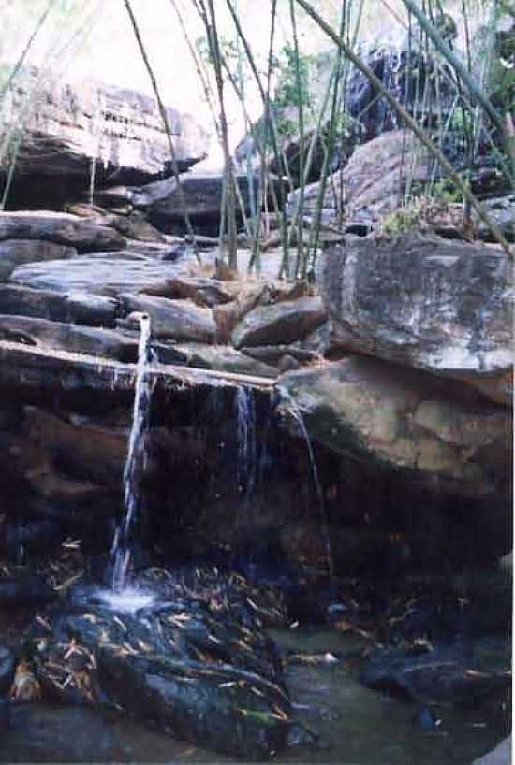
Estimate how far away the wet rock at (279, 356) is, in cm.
412.5
